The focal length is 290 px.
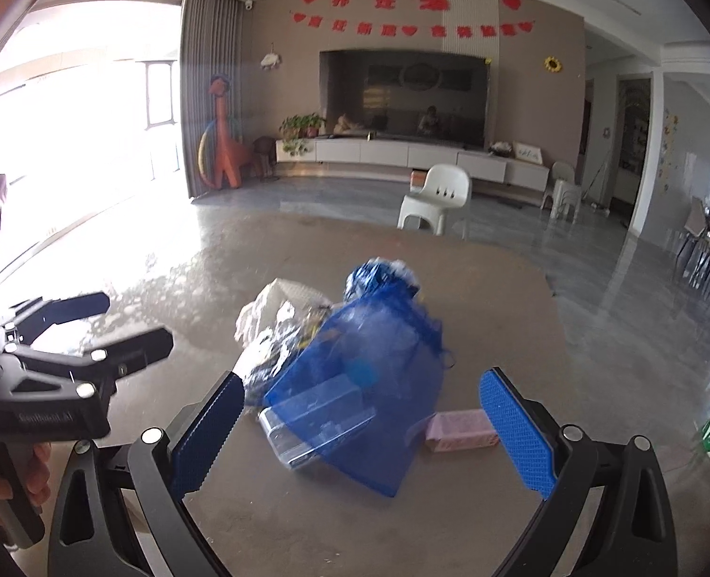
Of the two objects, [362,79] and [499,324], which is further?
[362,79]

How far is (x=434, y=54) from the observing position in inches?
77.36

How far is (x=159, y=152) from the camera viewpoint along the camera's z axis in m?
3.41

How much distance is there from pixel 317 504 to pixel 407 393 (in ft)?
0.40

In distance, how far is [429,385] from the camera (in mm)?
238

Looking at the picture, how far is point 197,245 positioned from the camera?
23.09 inches

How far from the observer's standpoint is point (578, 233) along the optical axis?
1.98m

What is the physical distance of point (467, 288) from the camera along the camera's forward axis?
0.45 meters

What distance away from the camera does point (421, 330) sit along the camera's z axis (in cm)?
26.4

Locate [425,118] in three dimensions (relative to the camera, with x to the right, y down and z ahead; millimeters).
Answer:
(654, -1595, 2334)

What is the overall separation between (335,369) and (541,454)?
0.17 m

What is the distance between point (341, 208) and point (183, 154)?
170.4 cm

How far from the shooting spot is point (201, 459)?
0.07 meters

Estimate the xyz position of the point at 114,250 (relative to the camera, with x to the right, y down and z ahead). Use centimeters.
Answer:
(-67.0, -10.9, 59.5)

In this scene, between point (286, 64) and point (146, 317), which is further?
point (286, 64)

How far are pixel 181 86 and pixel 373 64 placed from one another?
1854mm

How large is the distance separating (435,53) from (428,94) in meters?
0.45

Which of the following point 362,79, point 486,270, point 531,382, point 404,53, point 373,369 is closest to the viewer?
point 373,369

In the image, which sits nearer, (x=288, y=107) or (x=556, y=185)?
(x=556, y=185)

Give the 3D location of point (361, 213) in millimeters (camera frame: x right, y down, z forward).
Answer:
(47, -548, 2075)

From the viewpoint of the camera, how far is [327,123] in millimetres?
2597

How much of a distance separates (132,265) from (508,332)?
743 mm

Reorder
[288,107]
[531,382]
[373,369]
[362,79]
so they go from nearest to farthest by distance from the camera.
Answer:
[373,369]
[531,382]
[362,79]
[288,107]
